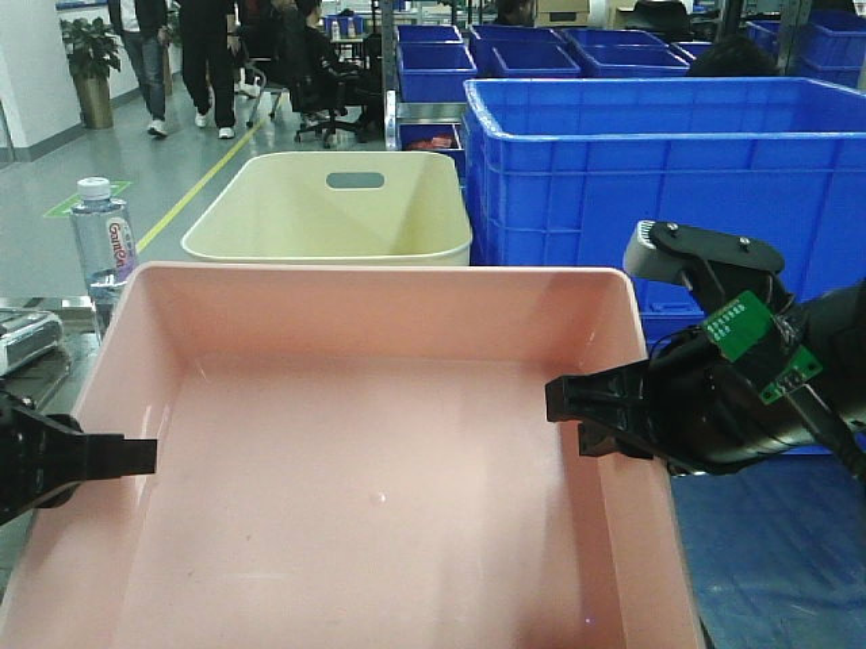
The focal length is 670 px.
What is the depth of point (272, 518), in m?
0.433
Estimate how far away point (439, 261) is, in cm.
55.5
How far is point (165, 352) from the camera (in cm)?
46.1
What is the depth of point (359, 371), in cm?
50.1
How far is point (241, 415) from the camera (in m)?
0.476
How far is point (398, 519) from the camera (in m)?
0.431
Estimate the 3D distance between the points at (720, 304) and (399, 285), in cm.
21.2
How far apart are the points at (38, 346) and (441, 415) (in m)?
0.602
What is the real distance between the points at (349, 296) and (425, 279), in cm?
5.4
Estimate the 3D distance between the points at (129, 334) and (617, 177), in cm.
39.1
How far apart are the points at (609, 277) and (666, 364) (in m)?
0.110
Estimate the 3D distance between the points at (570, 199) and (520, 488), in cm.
25.0
